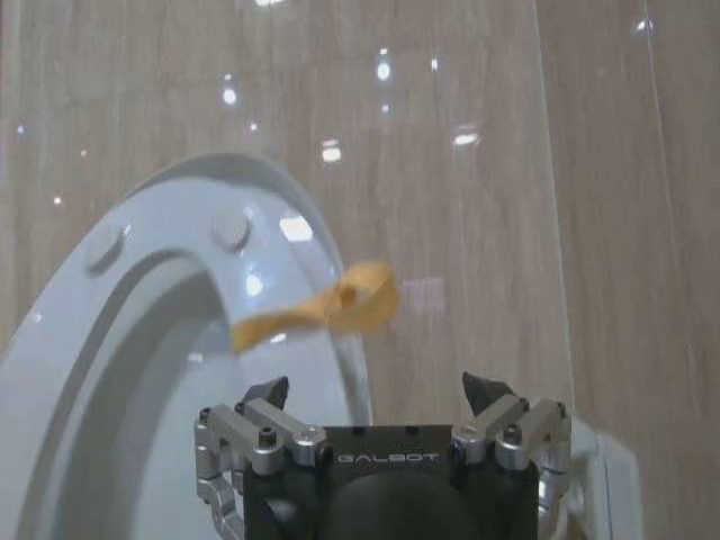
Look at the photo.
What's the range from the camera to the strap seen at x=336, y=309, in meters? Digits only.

0.283

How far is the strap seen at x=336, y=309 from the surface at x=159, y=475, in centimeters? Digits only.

24.2

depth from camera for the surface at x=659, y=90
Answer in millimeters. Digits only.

370

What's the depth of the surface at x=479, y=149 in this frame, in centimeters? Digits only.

62.9

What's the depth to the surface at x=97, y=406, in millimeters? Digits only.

339

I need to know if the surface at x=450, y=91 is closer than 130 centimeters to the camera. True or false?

true

